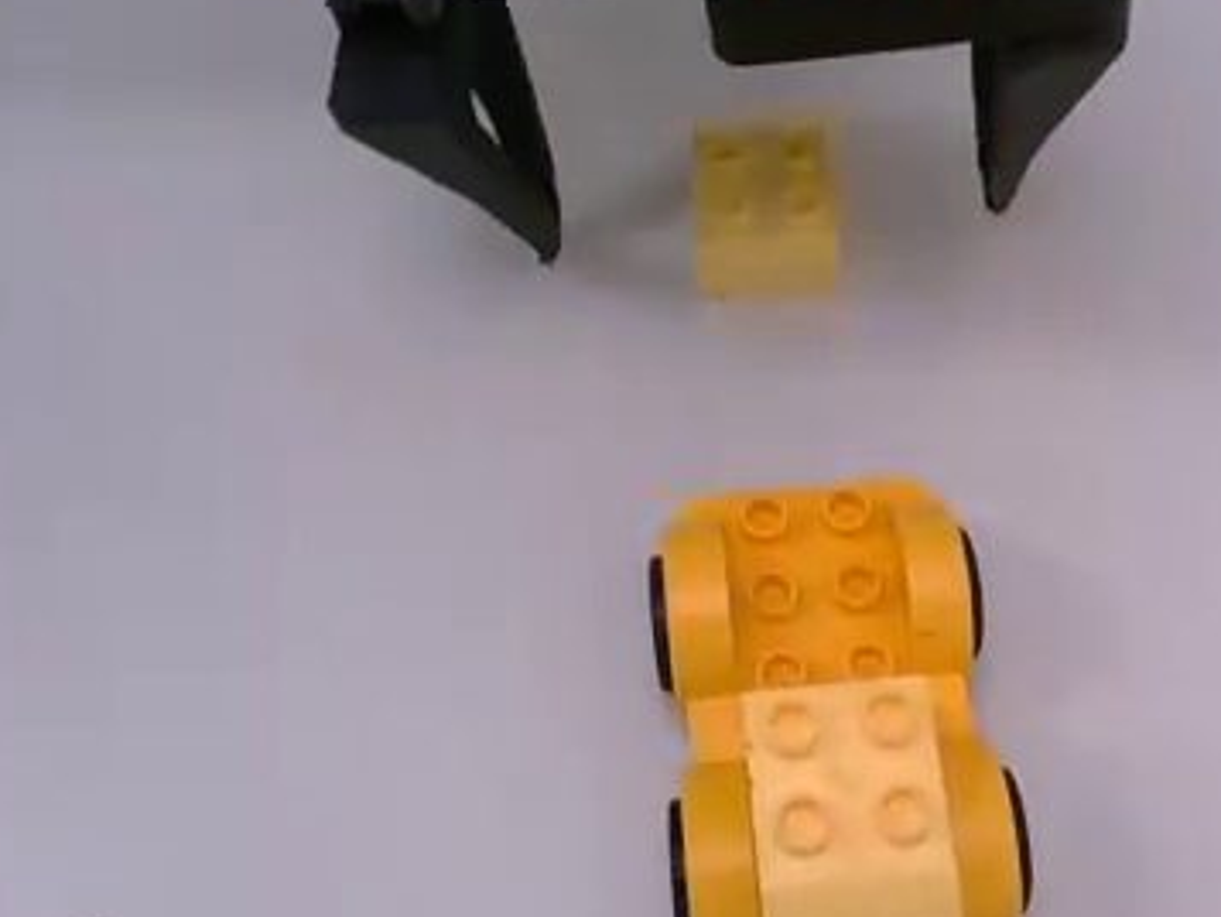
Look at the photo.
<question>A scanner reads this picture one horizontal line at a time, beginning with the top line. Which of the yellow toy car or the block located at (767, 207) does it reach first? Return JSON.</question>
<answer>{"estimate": "the block"}</answer>
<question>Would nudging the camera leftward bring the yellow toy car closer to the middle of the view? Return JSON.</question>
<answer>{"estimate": "no"}</answer>
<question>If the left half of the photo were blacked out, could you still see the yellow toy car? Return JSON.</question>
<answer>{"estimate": "yes"}</answer>
